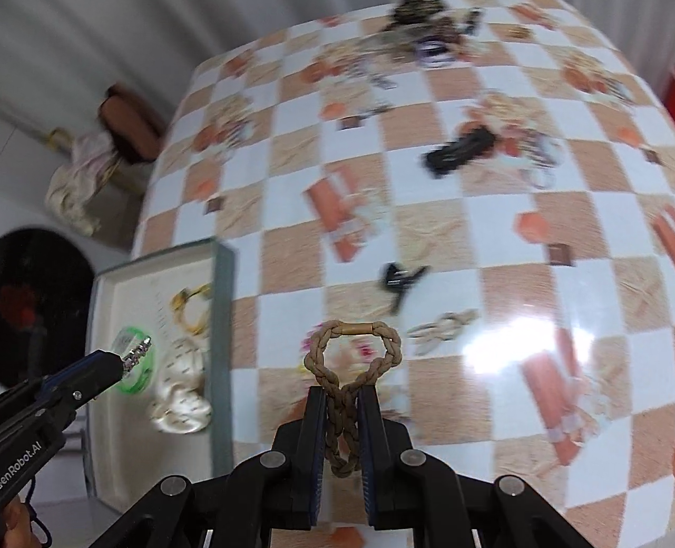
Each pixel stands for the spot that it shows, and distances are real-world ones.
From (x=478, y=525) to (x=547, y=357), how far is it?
0.638 ft

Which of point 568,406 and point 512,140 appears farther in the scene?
point 512,140

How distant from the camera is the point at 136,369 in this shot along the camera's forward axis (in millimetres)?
304

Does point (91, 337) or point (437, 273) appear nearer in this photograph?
point (437, 273)

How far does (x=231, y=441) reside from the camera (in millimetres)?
251

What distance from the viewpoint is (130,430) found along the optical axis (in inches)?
11.25

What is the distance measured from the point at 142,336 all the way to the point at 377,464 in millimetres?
333

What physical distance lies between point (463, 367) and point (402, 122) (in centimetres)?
24.9

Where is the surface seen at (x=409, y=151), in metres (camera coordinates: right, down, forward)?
(0.069, -0.122, 0.298)

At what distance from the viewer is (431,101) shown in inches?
12.34

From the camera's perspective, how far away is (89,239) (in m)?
0.84

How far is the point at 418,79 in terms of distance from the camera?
1.087ft

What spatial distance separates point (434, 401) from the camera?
0.717 feet

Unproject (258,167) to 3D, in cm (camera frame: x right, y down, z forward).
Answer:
(-8.9, -12.3, 35.1)

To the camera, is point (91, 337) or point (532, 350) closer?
point (532, 350)

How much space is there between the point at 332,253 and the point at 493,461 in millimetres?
217

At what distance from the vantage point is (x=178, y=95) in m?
0.74

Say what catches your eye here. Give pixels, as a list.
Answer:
- braided bracelet (351, 357)
